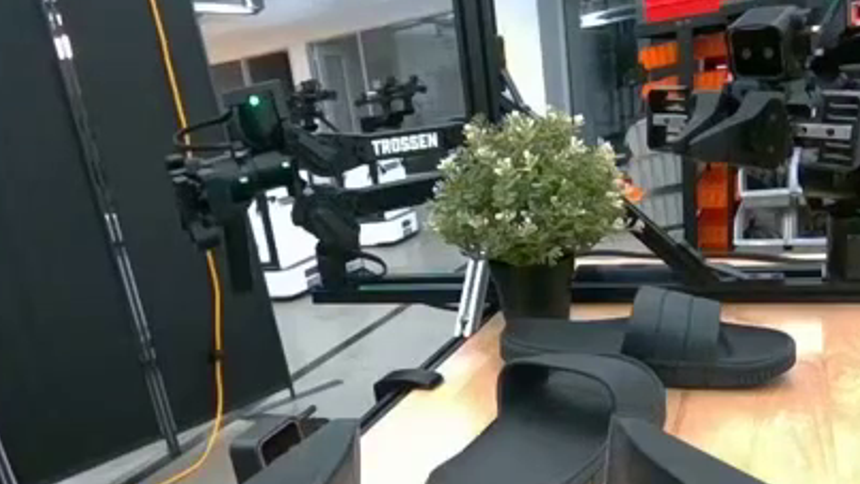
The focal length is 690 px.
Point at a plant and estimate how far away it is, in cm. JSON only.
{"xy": [530, 195], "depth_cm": 59.4}
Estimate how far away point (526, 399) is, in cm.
52.0
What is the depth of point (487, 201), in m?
0.616
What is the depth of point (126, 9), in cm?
243.1
